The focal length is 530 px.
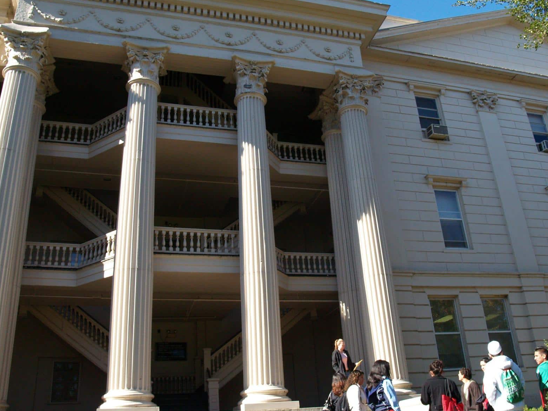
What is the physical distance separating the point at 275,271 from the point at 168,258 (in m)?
3.01

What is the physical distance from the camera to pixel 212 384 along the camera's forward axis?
16662 millimetres

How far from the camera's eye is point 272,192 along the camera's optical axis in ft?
63.4

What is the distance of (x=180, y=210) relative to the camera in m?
21.3

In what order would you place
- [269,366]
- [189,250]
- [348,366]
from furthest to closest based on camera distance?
[189,250] → [269,366] → [348,366]

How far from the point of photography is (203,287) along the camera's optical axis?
54.6 feet

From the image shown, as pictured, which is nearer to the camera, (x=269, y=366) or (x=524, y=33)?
(x=269, y=366)

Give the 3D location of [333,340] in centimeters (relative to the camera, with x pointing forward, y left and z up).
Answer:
(1975, -224, -504)

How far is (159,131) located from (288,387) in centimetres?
1046

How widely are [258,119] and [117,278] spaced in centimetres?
619

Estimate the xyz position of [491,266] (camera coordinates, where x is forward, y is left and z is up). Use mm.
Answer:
(17779, -7413, -2069)

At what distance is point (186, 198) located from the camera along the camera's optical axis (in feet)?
67.1

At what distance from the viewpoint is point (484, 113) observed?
67.4 ft

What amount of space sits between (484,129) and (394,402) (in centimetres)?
1523

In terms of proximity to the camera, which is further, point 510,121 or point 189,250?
point 510,121

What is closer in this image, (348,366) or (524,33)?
(348,366)

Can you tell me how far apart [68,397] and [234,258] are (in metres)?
8.09

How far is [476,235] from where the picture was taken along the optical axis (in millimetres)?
18147

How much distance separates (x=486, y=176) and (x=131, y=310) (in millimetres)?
13579

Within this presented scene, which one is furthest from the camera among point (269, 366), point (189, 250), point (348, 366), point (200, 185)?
point (200, 185)

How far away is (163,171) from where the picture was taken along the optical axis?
18.6 metres

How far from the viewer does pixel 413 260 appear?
17.1 meters

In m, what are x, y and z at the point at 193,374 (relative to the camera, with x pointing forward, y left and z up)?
(19.73, 2.99, -6.28)
